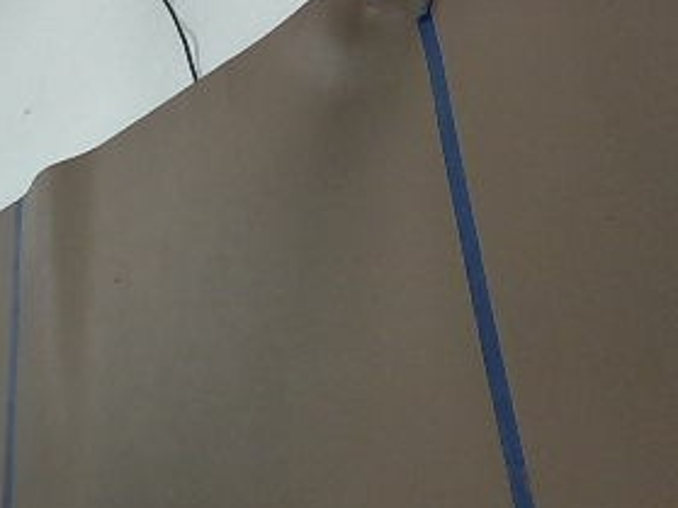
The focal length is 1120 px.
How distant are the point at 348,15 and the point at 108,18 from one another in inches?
18.18

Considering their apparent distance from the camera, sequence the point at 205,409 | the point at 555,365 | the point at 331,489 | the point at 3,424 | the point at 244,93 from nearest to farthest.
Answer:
the point at 555,365
the point at 331,489
the point at 205,409
the point at 244,93
the point at 3,424

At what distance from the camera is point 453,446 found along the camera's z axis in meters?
0.544

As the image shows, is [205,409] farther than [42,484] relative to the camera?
No

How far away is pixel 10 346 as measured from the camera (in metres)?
0.824

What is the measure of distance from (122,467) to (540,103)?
13.45 inches

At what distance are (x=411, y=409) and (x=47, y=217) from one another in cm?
37.9

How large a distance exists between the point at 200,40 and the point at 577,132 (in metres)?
0.482

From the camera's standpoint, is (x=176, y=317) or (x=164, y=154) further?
(x=164, y=154)

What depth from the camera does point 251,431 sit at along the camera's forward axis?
635 mm

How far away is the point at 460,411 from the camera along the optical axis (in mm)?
546

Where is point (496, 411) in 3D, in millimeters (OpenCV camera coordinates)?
(72, 71, 532)

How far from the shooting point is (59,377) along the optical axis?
773 mm

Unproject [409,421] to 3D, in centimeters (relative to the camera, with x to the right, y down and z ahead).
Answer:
(3.4, 8.1, 56.5)

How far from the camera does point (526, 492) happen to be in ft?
1.683

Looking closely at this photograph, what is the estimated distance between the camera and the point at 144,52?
0.997 m

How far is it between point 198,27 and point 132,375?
14.07 inches

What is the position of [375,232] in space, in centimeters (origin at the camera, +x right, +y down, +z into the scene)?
(1.9, -1.2, 61.0)

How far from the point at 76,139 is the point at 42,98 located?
3.72 inches

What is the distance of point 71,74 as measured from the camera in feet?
3.537

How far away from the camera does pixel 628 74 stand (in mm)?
529

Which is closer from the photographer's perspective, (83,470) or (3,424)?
(83,470)

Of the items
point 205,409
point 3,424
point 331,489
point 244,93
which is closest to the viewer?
point 331,489
